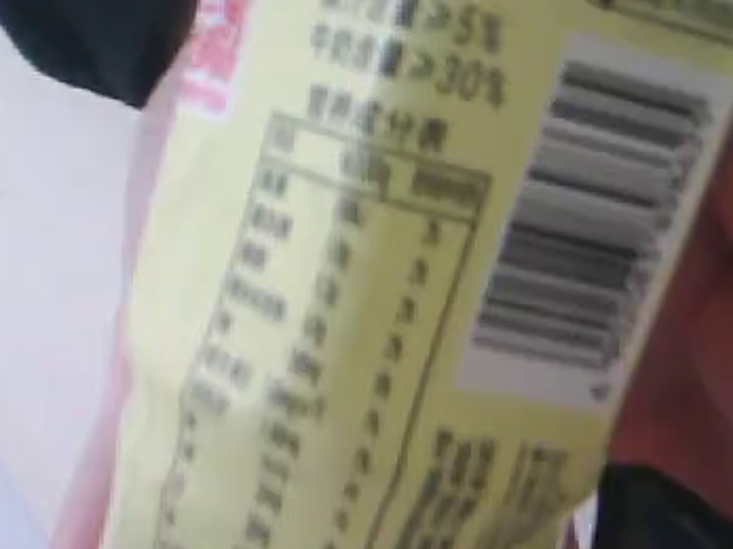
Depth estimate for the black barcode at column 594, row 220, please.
8.5 centimeters
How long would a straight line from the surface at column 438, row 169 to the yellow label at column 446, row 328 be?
1.3 centimeters
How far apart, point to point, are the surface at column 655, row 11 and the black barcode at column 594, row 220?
1.7 centimeters
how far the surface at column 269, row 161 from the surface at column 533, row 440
3.3 centimeters
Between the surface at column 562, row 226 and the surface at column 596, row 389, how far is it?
1.6 centimeters
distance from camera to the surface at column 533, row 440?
9.1 centimeters
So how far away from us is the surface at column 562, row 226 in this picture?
8.5 centimeters
